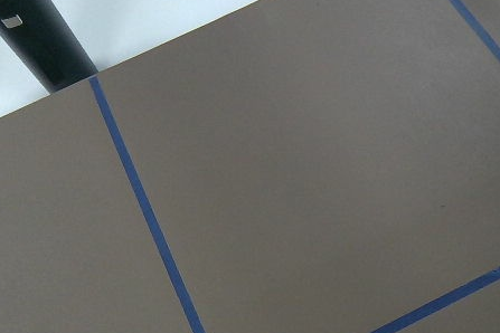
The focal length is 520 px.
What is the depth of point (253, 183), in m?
0.53
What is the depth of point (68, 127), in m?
0.57
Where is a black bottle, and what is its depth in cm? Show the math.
Position in the image: (13, 1)
Edge pixels: (5, 40), (55, 7)
Size in pixels = sqrt((55 - 5)^2 + (40 - 7)^2) = 60 px
True size ≈ 6.5 cm
Distance = focal length * true size / size in pixels = 520 * 6.5 / 60 = 56.3 cm
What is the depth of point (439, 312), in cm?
46.5
